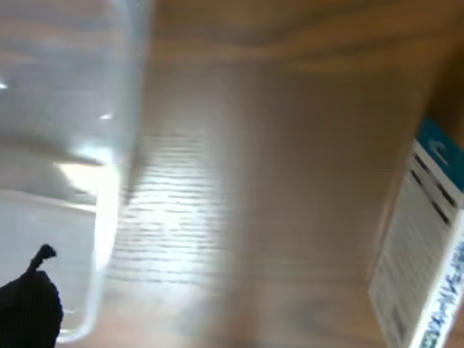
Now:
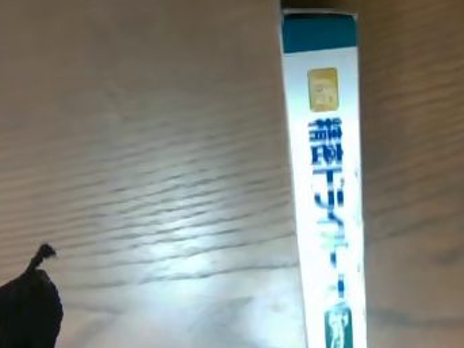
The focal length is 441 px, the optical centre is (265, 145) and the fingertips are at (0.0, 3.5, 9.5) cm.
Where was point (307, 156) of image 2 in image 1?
[451, 257]
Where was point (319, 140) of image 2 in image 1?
[460, 250]
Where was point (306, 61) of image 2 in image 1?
out of view
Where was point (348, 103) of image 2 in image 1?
out of view
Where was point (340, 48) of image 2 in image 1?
out of view
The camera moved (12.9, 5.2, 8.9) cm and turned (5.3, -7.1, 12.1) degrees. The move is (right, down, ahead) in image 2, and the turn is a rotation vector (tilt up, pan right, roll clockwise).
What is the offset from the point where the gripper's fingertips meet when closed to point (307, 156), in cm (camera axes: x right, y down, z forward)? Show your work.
Match in image 1: (451, 257)
Lens distortion: small
Corrected for the turn = (451, 257) rotated by (-5.3, 7.1, -12.1) degrees = (551, 258)
Shift in x = 551 - 307 = 244 px
Pixels from centre = 551 - 265 = 286 px
Depth = (focal length * move right - pixels from centre * move ahead) / shift = (441 * 12.9 - 286 * 8.9) / 244 = (5688.9 - 2545.4) / 244 = 3143.5 / 244 = 12.9 cm
Right of the camera = (x - centre x) * depth / focal length = (307 - 265) * 12.9 / 441 = 1.2 cm
Down from the camera = (y - centre y) * depth / focal length = (156 - 145) * 12.9 / 441 = 0.3 cm
From the fingertips = (right, down, depth) - fingertips = (1.2, 0.3, 12.9) - (0.0, 3.5, 9.5) = (1.2, -3.2, 3.4) cm
Between the fingers? no
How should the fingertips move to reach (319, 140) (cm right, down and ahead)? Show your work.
Match in image 1: (460, 250)
Lens distortion: small
Corrected for the turn = (460, 250) rotated by (-5.3, 7.1, -12.1) degrees = (559, 249)
Shift in x = 559 - 319 = 240 px
Pixels from centre = 559 - 265 = 294 px
Depth = (focal length * move right - pixels from centre * move ahead) / shift = (441 * 12.9 - 294 * 8.9) / 240 = (5688.9 - 2616.6) / 240 = 3072.3 / 240 = 12.8 cm
Right of the camera = (x - centre x) * depth / focal length = (319 - 265) * 12.8 / 441 = 1.6 cm
Down from the camera = (y - centre y) * depth / focal length = (140 - 145) * 12.8 / 441 = -0.1 cm
From the fingertips = (right, down, depth) - fingertips = (1.6, -0.1, 12.8) - (0.0, 3.5, 9.5) = (1.6, -3.6, 3.3) cm
Between the fingers? no
